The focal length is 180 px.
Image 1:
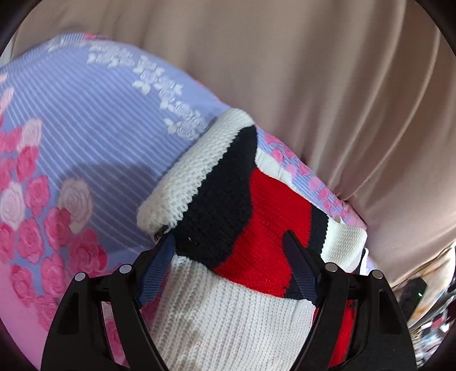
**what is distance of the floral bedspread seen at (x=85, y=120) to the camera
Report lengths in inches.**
4.0 inches

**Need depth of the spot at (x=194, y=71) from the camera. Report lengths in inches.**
9.9 inches

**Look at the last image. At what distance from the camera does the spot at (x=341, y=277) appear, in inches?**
2.4 inches

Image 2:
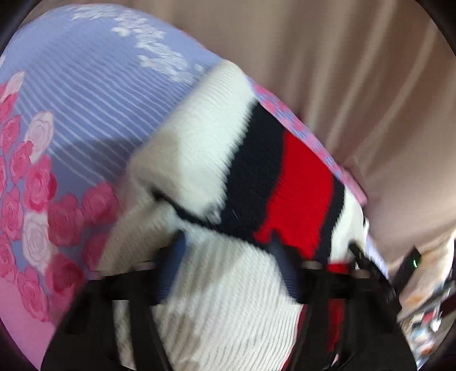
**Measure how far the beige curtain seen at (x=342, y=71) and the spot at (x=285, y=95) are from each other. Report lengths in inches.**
5.1 inches

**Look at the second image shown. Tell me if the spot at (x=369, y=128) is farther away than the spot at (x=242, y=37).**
Yes

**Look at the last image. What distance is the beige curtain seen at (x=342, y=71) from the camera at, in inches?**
7.8 inches

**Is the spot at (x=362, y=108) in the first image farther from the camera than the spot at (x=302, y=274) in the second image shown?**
Yes

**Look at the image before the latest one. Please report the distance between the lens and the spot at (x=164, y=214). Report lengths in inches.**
4.3 inches

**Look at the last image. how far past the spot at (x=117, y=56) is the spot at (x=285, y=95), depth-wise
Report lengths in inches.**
7.9 inches

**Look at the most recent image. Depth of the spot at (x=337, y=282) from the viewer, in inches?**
2.5 inches

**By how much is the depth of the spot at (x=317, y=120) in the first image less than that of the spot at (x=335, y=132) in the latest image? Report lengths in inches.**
1.7 inches

